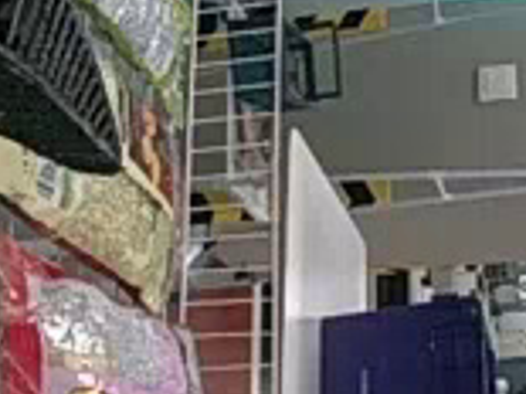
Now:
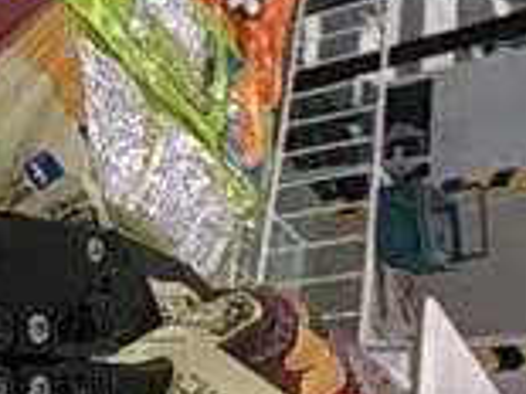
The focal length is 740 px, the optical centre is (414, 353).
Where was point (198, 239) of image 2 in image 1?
[157, 48]
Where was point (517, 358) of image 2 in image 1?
[369, 198]
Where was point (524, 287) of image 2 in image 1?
[374, 129]
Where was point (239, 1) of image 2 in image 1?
out of view
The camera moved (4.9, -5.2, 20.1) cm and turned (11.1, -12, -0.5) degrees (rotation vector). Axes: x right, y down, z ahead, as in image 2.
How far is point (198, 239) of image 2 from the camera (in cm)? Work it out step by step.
Same point in image 1: (157, 48)
Lens distortion: small
Corrected for the turn = (157, 48) rotated by (-11.1, 12, 0.5) degrees = (333, 214)
Disparity in x = 333 - 198 = 135 px
Pixels from centre = 333 - 414 = -81 px
Depth = (focal length · move right - pixels from centre · move ahead) / disparity = (740 · 4.9 - (-81) · 20.1) / 135 = (3626 - (-1628.1)) / 135 = 5254.1 / 135 = 38.9 cm
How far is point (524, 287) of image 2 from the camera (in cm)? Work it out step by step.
Same point in image 1: (374, 129)
Lens distortion: small
Corrected for the turn = (374, 129) rotated by (-11.1, 12, 0.5) degrees = (530, 278)
Disparity in y = 278 - 287 = -9 px, too small to triangulate
Estimated depth ≈ 231.0 cm
